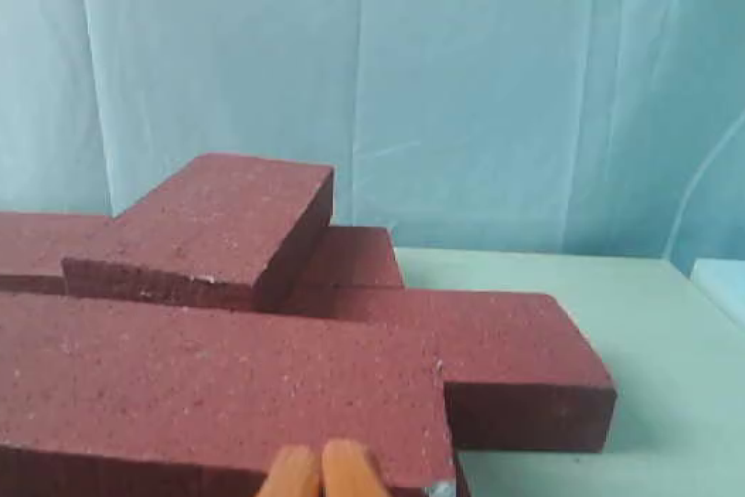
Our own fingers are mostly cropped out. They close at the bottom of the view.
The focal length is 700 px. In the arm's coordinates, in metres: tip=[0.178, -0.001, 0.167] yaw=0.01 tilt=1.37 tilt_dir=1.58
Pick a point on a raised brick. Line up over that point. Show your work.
Raised brick: at (190, 384)
Where the gripper would land: below the picture
Gap right in the picture ~ -0.054 m
Gap up in the picture ~ 0.155 m
Picture right, in the arm's axes = (cos(yaw), sin(yaw)) = (cos(0.01), sin(0.01)) = (1.000, 0.010)
Picture up, in the arm's axes = (-sin(yaw), cos(yaw)) = (-0.010, 1.000)
Move = gap right * picture right + gap up * picture up = -0.054 * (1.000, 0.010) + 0.155 * (-0.010, 1.000) = (-0.056, 0.154) m
Target = tip + move = (0.178, -0.001) + (-0.056, 0.154) = (0.122, 0.153) m
Distance to move = sqrt((-0.056)**2 + 0.154**2) = 0.164 m
Already lined up (within 0.02 m)? 0.164 >= 0.02, so no
